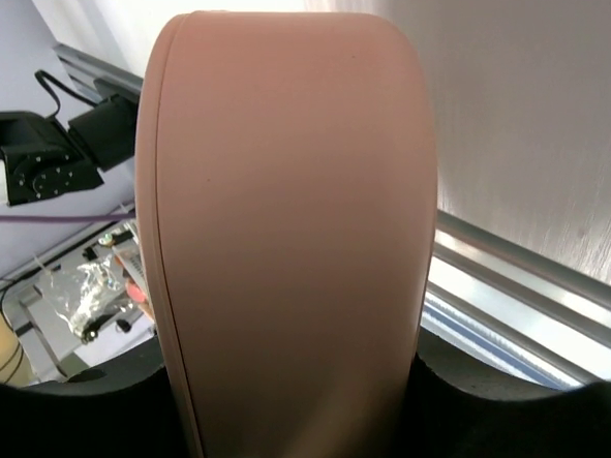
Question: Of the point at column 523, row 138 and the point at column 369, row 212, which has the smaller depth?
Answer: the point at column 369, row 212

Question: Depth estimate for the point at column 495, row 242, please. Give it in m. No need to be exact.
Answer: 0.15 m

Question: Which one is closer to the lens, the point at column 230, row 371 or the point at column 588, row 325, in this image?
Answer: the point at column 230, row 371

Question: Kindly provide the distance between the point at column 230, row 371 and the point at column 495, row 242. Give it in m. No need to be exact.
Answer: 0.12 m

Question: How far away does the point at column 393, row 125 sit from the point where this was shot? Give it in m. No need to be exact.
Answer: 0.07 m

